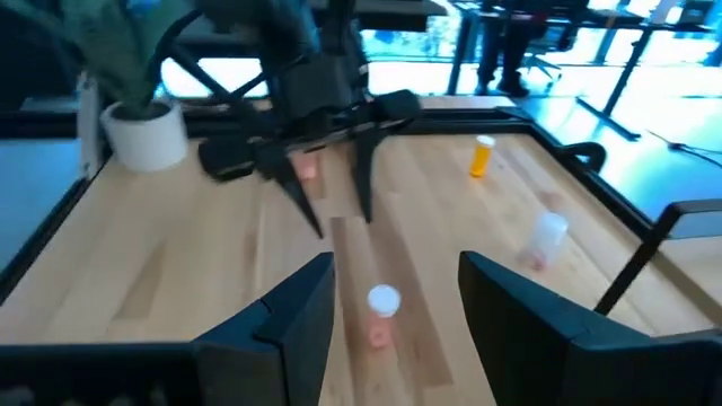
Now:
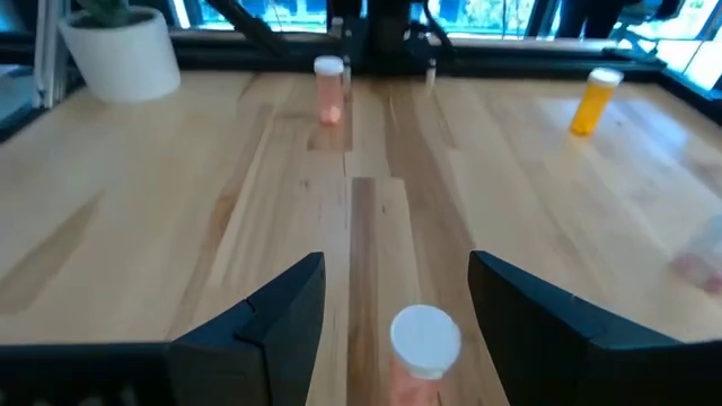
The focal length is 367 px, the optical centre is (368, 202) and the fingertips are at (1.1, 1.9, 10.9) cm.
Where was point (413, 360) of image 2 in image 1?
[378, 308]
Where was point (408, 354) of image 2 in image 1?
[377, 306]
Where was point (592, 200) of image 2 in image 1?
[480, 222]
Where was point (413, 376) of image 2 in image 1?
[379, 316]
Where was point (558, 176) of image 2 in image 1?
[460, 207]
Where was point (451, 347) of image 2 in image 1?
[396, 302]
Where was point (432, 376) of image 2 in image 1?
[388, 314]
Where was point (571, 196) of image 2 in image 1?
[467, 220]
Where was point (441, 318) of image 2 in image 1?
[391, 290]
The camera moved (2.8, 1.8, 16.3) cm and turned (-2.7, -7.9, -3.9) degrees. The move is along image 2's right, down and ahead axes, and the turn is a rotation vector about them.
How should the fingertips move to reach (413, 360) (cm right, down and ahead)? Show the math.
Same point in image 1: (378, 308)
Lens distortion: small
Corrected for the turn = (378, 308) rotated by (2.7, 7.9, 3.9) degrees = (422, 293)
Shift in y = 293 − 360 = -67 px
Pixels from centre = 293 − 202 = 91 px
Depth = (focal length × move down − pixels from centre × move ahead) ÷ shift = (367 × 1.8 − 91 × 16.3) ÷ (-67) = (660.6 − 1483.3) ÷ (-67) = -822.7 ÷ (-67) = 12.3 cm
Right of the camera = (x − centre x) × depth ÷ focal length = (413 − 368) × 12.3 ÷ 367 = 1.5 cm
Down from the camera = (y − centre y) × depth ÷ focal length = (360 − 202) × 12.3 ÷ 367 = 5.3 cm
Offset = (right, down, depth) − fingertips = (1.5, 5.3, 12.3) − (1.1, 1.9, 10.9) = (0.4, 3.4, 1.4) cm
Is that point where the fingertips would close? no
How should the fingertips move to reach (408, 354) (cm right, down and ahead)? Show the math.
Same point in image 1: (377, 306)
Lens distortion: small
Corrected for the turn = (377, 306) rotated by (2.7, 7.9, 3.9) degrees = (421, 291)
Shift in y = 291 − 354 = -63 px
Pixels from centre = 291 − 202 = 89 px
Depth = (focal length × move down − pixels from centre × move ahead) ÷ shift = (367 × 1.8 − 89 × 16.3) ÷ (-63) = (660.6 − 1450.7) ÷ (-63) = -790.1 ÷ (-63) = 12.5 cm
Right of the camera = (x − centre x) × depth ÷ focal length = (408 − 368) × 12.5 ÷ 367 = 1.4 cm
Down from the camera = (y − centre y) × depth ÷ focal length = (354 − 202) × 12.5 ÷ 367 = 5.2 cm
Offset = (right, down, depth) − fingertips = (1.4, 5.2, 12.5) − (1.1, 1.9, 10.9) = (0.3, 3.3, 1.6) cm
Is that point where the fingertips would close? no
